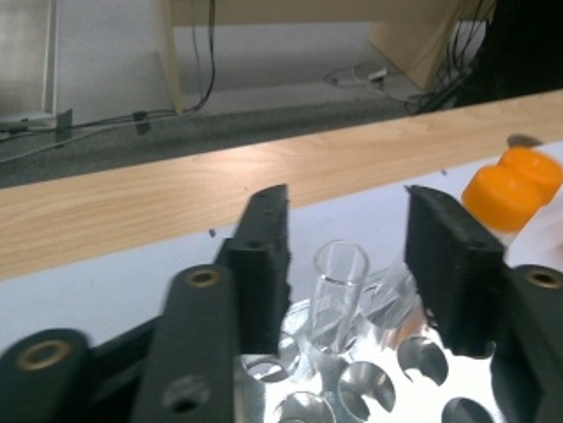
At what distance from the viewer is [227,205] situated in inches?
11.89

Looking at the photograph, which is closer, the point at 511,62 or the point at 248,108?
the point at 511,62

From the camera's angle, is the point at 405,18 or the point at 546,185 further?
the point at 405,18

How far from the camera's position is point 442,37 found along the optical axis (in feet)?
5.355

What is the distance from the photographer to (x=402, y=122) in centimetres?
40.6

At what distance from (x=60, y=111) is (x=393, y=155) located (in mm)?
1493

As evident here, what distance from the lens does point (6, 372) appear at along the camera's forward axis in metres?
0.055

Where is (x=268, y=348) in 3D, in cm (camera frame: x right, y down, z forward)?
(-0.3, 3.0, 8.4)

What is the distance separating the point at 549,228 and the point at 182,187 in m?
0.292

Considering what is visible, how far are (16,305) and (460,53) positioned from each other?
191.0 centimetres

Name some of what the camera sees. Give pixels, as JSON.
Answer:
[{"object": "clear tube", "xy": [340, 295]}, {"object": "metal rack", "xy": [377, 383]}]

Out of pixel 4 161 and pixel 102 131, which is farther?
pixel 102 131

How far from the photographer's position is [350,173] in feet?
1.116

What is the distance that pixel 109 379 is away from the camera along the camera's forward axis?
65 mm

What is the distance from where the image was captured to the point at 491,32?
49.34 inches

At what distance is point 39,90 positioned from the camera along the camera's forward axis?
1573 mm

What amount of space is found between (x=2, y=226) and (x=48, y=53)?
187.8 centimetres

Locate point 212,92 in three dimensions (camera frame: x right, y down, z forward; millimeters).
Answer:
(-295, -512, 1671)
